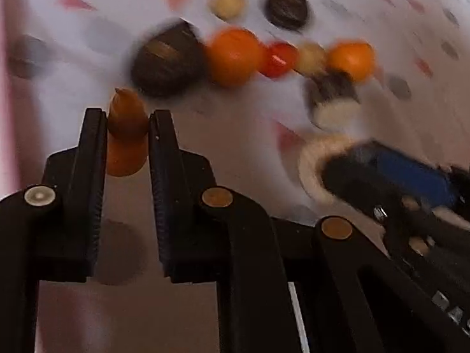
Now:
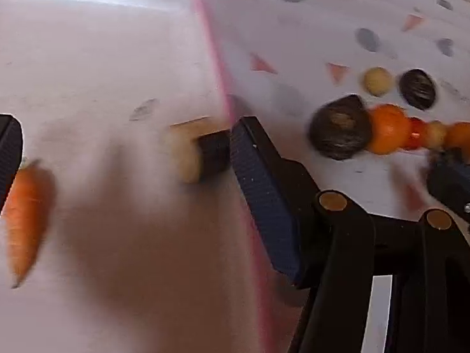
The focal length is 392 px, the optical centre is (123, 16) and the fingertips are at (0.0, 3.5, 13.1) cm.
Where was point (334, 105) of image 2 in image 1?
[159, 37]
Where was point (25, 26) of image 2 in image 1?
out of view
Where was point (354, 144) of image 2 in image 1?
[180, 79]
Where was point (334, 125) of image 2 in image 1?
[153, 58]
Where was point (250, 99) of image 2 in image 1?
[52, 39]
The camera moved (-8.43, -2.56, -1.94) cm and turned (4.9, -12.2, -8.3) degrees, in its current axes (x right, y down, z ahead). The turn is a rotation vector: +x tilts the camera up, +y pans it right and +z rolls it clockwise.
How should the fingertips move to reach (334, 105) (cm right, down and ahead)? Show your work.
Same point in image 1: (159, 37)
Lens distortion: too large to triangulate
Depth by eye ~ 24.1 cm
Right of the camera ~ 14.7 cm
Down from the camera ~ 6.3 cm
From the fingertips = (right, down, depth) - fingertips = (14.7, 6.3, 24.1) - (0.0, 3.5, 13.1) = (14.7, 2.8, 11.0) cm
Between the fingers? no
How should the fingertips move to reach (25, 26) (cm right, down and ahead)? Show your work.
Same point in image 1: out of view, so can't triangulate
Depth by eye ~ 27.8 cm
Right of the camera ~ -7.2 cm
Down from the camera ~ 0.7 cm
From the fingertips = (right, down, depth) - fingertips = (-7.2, 0.7, 27.8) - (0.0, 3.5, 13.1) = (-7.2, -2.8, 14.7) cm
Between the fingers? no
